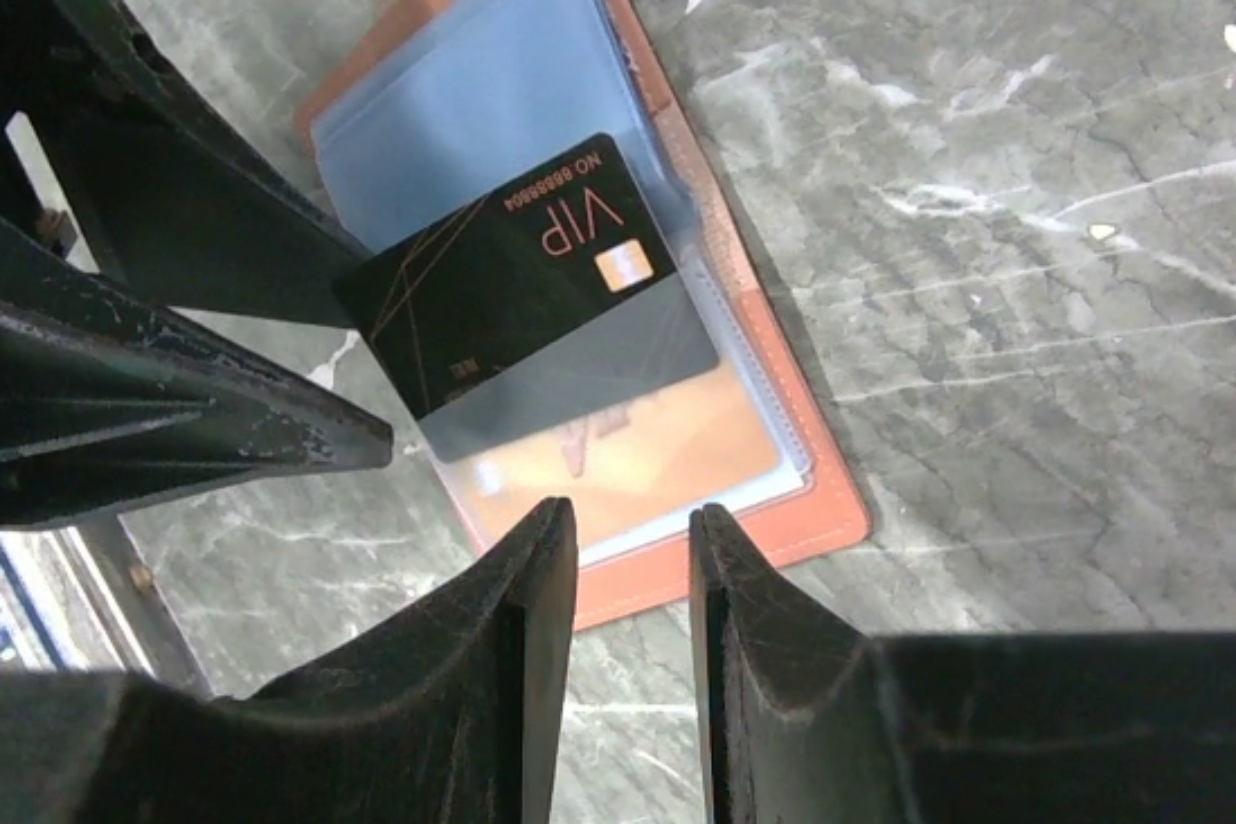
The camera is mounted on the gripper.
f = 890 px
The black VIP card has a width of 5.3cm.
